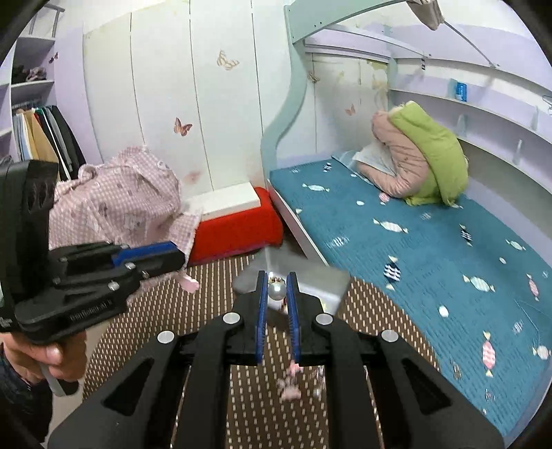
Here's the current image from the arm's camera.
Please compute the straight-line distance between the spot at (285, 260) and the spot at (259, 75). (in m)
1.302
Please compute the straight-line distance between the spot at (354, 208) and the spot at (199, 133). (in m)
1.048
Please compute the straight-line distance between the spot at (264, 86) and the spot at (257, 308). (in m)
1.440
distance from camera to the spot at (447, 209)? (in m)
0.934
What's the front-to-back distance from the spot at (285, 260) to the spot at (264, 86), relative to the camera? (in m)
0.860
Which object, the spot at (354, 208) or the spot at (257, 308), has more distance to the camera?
spot at (354, 208)
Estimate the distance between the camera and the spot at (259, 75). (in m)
1.126
